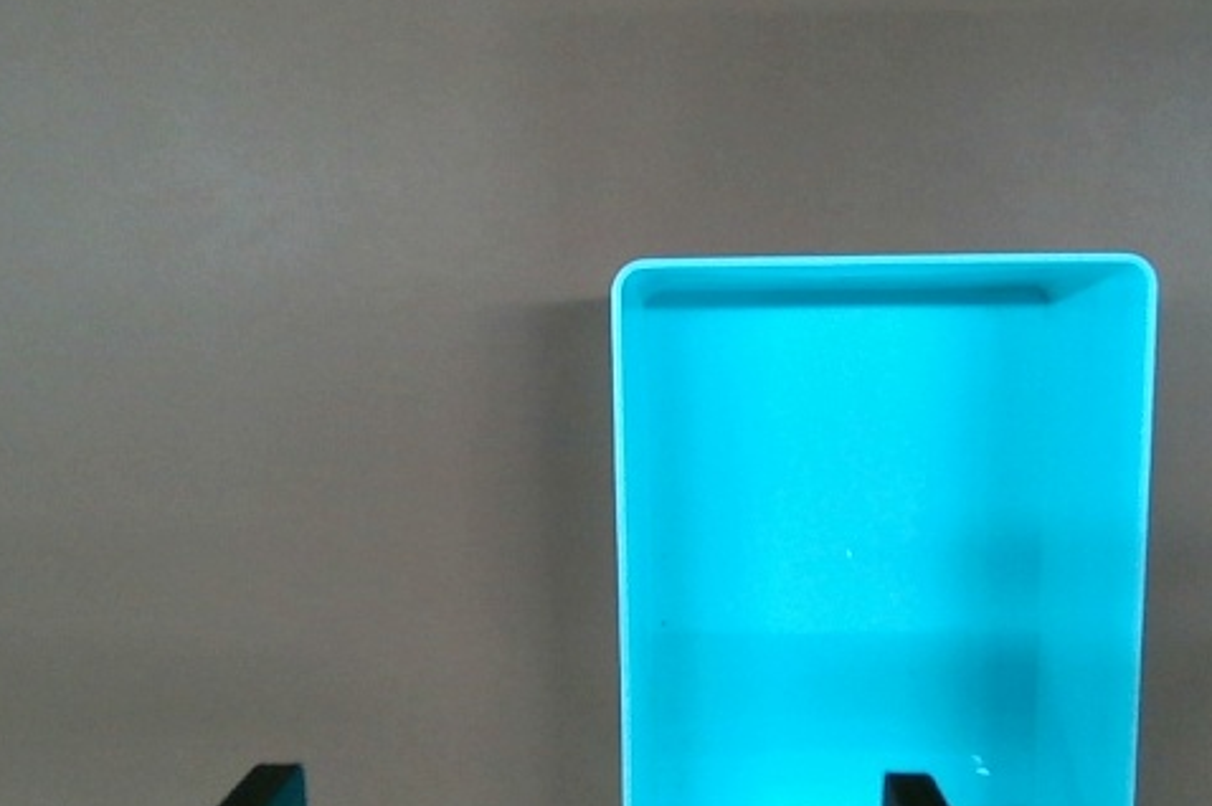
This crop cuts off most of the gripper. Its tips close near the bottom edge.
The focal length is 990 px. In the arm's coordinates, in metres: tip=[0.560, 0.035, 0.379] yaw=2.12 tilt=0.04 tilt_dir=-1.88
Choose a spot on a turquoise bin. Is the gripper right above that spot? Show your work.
Turquoise bin: pixel (883, 457)
Going straight down, the gripper lands at: (659, 482)
Gap right in the picture ≈ 0.124 m
Gap up in the picture ≈ 0.012 m
Picture right, in the arm's axes = (cos(yaw), sin(yaw)) = (cos(2.12), sin(2.12)) = (-0.522, 0.853)
Picture up, in the arm's axes = (-sin(yaw), cos(yaw)) = (-0.853, -0.522)
Move = gap right × picture right + gap up × picture up = 0.124 × (-0.522, 0.853) + 0.012 × (-0.853, -0.522) = (-0.075, 0.100) m
Target = tip + move = (0.560, 0.035) + (-0.075, 0.100) = (0.485, 0.135) m
Distance to move = √((-0.075)² + 0.100²) = 0.125 m
Lined up (within 0.02 m)? 0.125 ≥ 0.02, so no
